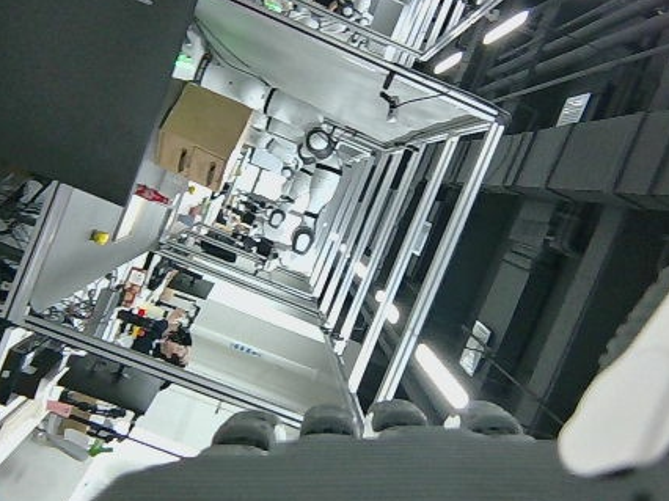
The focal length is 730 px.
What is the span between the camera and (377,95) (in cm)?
269.9

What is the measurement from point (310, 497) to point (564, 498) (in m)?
0.037

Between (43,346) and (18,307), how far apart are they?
23.6cm

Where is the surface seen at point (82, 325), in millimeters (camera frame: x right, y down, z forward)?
(-966, 289, 2805)

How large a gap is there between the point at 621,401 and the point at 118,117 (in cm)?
71.2

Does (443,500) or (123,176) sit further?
(123,176)

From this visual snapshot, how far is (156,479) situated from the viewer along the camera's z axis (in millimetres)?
113

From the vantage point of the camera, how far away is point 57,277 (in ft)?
7.312

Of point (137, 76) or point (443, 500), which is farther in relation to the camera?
point (137, 76)

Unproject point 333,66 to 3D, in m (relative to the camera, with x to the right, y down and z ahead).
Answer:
(-0.003, -0.634, 2.504)

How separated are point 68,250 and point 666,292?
2261 mm

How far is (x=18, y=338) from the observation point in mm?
2094

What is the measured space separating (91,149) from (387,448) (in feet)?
2.307

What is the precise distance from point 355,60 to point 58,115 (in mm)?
1624

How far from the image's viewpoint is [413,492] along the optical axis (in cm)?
10.9

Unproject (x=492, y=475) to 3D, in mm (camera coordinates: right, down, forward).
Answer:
(24, 34, 112)

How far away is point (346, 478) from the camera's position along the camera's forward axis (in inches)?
4.44

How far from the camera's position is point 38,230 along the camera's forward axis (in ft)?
6.560

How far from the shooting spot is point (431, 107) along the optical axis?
8.369 ft

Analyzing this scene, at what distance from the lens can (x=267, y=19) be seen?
2.216 meters
